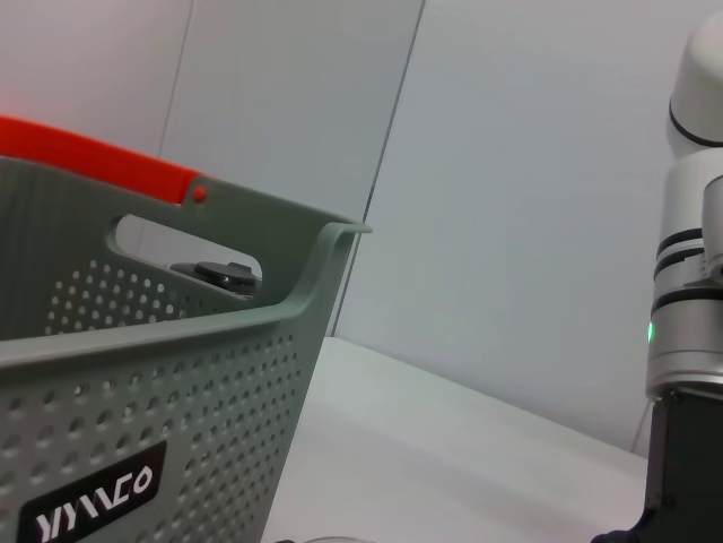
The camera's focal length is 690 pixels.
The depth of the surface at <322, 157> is 0.77m.
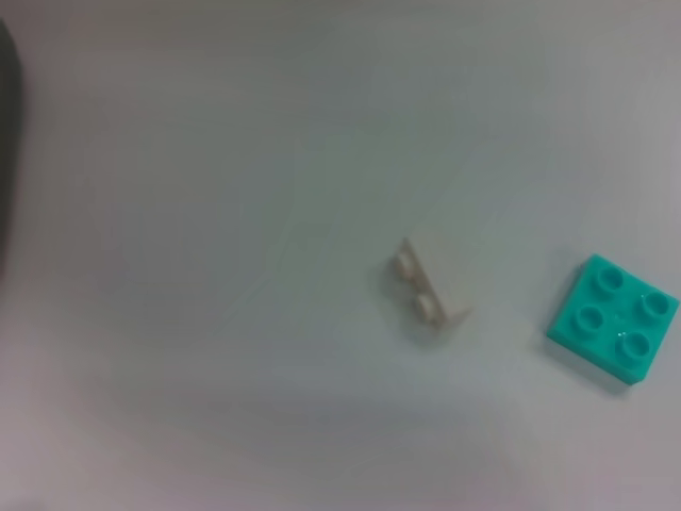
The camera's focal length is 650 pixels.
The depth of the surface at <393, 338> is 0.21m.
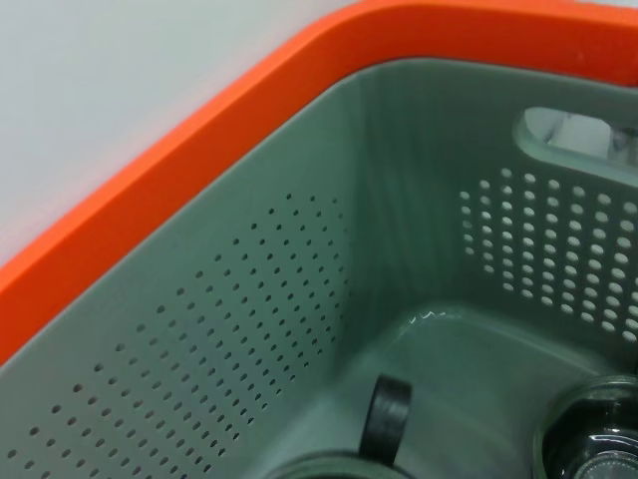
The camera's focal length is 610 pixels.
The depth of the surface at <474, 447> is 0.30m.
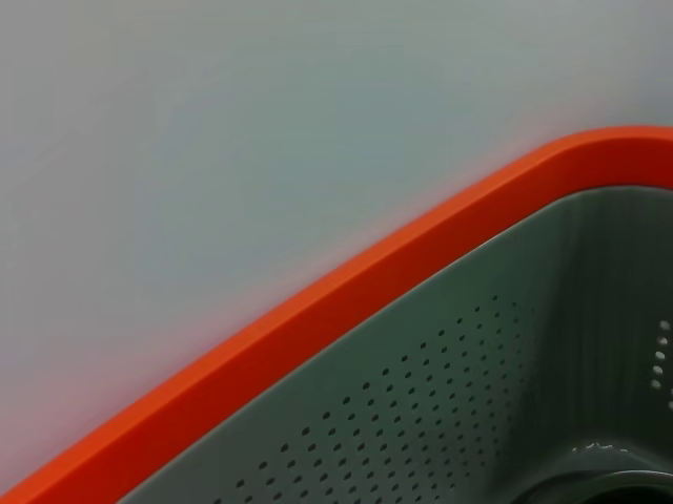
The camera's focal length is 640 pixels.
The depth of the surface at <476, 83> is 0.23m.
